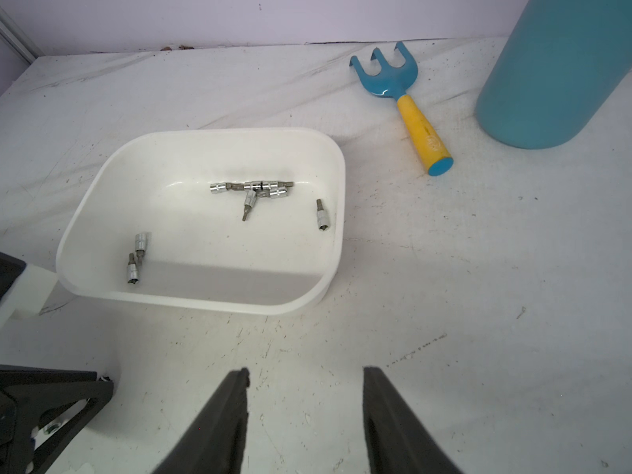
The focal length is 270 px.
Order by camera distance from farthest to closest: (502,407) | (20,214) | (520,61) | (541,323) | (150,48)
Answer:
(150,48), (20,214), (520,61), (541,323), (502,407)

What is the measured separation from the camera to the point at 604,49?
8.03 inches

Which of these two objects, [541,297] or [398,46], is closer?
[541,297]

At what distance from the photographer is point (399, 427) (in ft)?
0.22

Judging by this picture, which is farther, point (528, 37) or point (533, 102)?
point (533, 102)

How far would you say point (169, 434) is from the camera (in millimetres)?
209

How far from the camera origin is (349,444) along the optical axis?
19.7 centimetres

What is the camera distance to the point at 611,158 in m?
0.28

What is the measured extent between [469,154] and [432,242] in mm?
113

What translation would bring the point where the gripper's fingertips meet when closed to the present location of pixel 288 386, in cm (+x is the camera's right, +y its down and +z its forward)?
(-1.8, 6.4, 12.1)

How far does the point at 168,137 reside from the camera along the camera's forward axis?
0.27m

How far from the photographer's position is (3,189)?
35.7 cm

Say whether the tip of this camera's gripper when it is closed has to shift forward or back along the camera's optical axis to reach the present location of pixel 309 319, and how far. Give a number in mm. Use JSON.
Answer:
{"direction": "forward", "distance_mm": 142}

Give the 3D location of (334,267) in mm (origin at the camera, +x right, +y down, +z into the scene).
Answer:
(12, 19, 186)

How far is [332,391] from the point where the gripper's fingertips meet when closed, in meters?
0.13

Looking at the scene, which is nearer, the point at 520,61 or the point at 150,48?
the point at 520,61

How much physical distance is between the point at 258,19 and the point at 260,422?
1.611ft

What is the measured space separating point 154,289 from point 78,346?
0.08 m

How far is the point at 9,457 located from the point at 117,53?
598 mm

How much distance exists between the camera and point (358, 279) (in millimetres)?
249

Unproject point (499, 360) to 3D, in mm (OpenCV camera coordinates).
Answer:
(139, 87, 212)

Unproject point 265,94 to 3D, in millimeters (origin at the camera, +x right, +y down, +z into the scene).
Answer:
(-74, -195, 381)

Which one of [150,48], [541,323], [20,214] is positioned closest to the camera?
[541,323]

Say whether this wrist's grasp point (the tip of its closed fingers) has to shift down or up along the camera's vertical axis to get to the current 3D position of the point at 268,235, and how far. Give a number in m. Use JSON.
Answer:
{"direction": "up", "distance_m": 0.051}

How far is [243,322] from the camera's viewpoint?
0.24 metres

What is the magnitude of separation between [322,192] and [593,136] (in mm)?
286

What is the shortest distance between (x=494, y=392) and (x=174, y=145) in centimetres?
35.4
